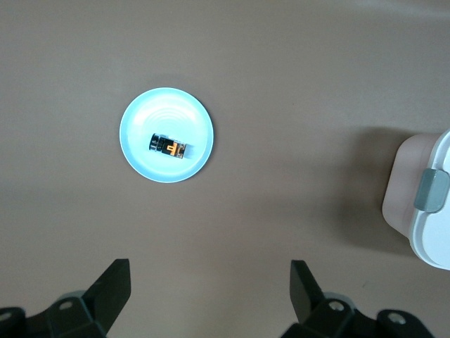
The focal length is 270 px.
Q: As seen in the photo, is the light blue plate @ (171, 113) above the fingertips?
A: Yes.
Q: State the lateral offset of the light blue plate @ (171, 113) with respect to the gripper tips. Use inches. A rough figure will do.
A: 4 inches left.
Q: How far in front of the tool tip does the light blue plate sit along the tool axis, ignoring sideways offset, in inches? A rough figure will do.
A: About 15 inches.
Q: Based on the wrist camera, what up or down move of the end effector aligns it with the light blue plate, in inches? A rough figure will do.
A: 6 inches up.
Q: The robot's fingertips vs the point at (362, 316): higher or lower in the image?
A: Higher.
